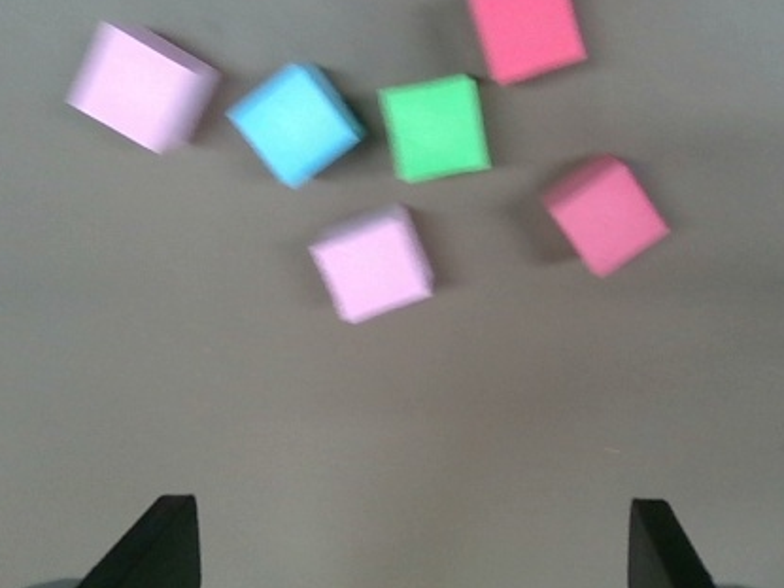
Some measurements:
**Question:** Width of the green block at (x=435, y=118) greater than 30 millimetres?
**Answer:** yes

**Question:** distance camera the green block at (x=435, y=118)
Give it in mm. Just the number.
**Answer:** 498

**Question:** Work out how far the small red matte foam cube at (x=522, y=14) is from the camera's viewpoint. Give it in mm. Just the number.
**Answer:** 479

